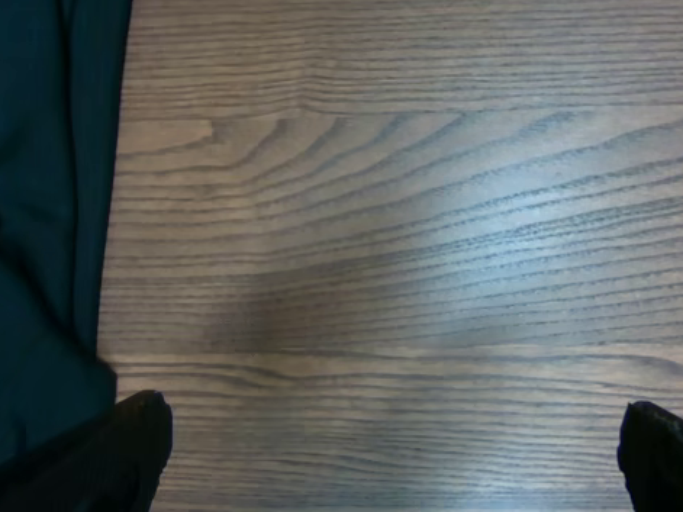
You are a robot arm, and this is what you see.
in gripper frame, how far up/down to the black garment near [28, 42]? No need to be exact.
Go 6 centimeters up.
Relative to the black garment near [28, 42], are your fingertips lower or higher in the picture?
In the picture, the fingertips appear lower than the black garment near [28, 42].
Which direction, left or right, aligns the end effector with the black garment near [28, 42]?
Should be left.
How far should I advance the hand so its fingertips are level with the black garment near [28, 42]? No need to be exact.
19 centimeters from the fingertips.
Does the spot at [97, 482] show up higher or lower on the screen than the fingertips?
In the shot, the spot at [97, 482] appears lower than the fingertips.
